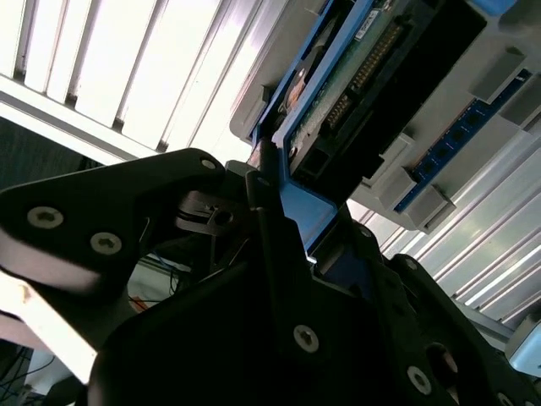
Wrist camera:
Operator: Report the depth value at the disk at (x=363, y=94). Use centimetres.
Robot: 10.4 centimetres
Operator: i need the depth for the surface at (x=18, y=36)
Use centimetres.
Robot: 24.4 centimetres
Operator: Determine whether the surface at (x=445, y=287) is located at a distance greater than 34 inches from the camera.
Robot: Nope
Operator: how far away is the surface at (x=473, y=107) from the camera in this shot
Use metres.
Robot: 0.254 metres
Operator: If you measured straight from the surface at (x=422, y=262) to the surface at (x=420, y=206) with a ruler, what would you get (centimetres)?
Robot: 8.4 centimetres
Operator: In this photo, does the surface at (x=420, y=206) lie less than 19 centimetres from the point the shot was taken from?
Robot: Nope
